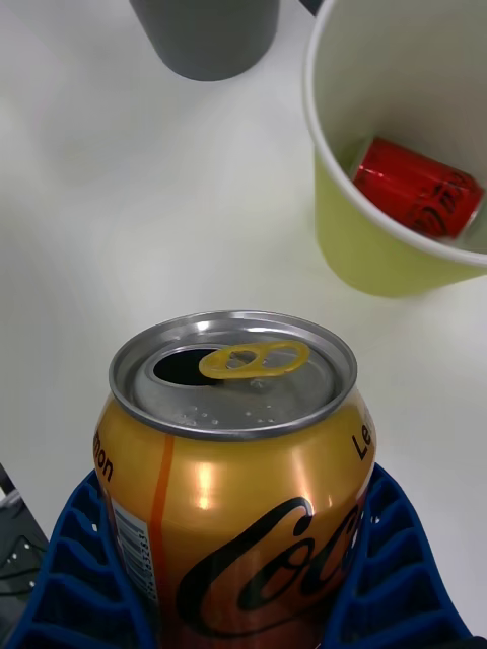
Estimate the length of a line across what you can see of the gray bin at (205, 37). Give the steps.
True span ≈ 13.9 cm
Edge pixels: (150, 41), (272, 41)
Span in pixels = 272 − 150 = 122 px
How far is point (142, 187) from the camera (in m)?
0.469
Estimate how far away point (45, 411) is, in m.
0.438
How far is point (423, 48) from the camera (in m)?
0.291
